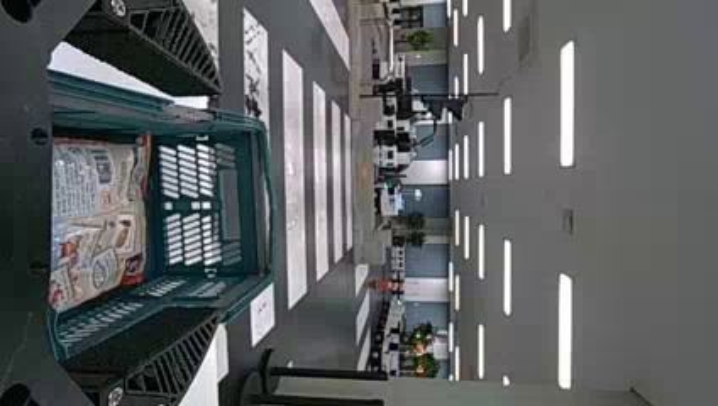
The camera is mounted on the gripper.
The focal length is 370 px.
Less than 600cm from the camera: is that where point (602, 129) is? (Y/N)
Y
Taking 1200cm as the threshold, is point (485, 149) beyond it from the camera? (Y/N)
N
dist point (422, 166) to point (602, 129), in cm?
1074.7
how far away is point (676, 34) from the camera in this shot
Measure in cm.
228.9
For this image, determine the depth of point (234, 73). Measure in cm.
224.4
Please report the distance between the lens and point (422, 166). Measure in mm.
13871
